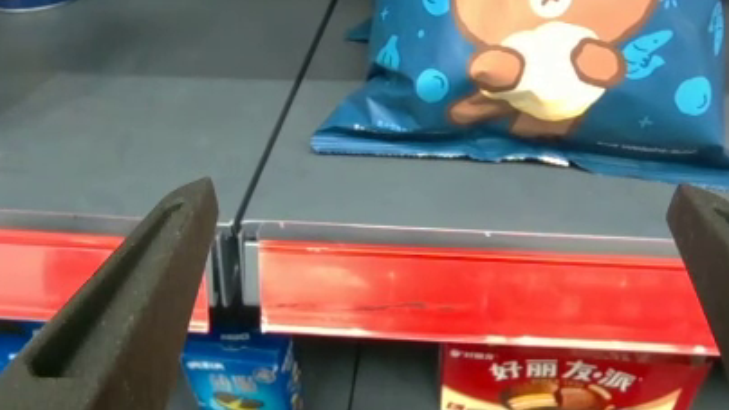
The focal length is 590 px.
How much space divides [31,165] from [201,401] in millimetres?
348

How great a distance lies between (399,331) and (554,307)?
66 millimetres

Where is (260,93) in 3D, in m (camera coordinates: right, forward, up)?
(-0.061, 0.356, 0.066)

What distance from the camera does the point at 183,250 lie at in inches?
4.30

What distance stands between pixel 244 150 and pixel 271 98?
0.055 meters

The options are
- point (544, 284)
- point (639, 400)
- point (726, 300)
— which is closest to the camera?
point (726, 300)

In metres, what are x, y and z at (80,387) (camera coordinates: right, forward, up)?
(-0.036, 0.077, -0.023)

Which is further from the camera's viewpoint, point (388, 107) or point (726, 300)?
point (388, 107)

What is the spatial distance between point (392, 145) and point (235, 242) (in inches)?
3.53

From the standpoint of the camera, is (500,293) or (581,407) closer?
(500,293)

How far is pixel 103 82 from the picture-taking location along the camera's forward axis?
37.1cm

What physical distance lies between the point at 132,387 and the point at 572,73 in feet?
0.737

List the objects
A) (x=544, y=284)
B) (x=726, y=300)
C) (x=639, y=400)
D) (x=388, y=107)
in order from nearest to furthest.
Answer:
(x=726, y=300)
(x=544, y=284)
(x=388, y=107)
(x=639, y=400)

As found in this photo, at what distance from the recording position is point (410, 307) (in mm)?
249

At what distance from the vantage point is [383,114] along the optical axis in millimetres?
286

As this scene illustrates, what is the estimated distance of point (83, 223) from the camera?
271 mm

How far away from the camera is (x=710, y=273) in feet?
0.347

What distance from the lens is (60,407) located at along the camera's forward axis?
7.3cm

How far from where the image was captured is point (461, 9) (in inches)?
10.06

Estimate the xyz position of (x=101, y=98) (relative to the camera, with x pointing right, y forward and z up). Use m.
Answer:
(-0.151, 0.354, 0.062)

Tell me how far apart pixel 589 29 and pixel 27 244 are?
10.21 inches

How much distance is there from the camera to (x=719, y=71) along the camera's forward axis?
268 millimetres
